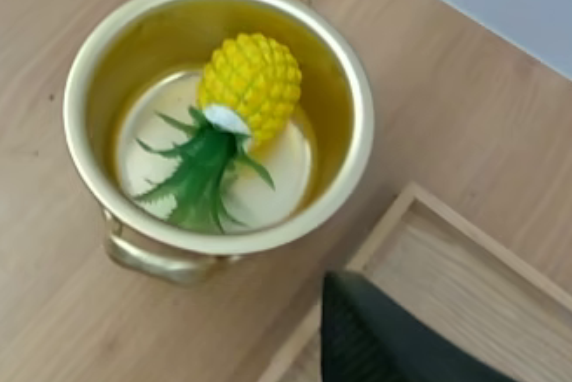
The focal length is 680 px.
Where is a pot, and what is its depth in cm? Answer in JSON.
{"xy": [161, 35], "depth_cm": 41.4}
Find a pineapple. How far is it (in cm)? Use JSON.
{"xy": [250, 79], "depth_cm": 38.6}
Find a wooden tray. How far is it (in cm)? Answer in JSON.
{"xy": [424, 253], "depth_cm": 39.3}
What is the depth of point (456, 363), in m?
0.080
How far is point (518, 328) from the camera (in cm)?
37.5
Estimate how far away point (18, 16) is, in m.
0.471
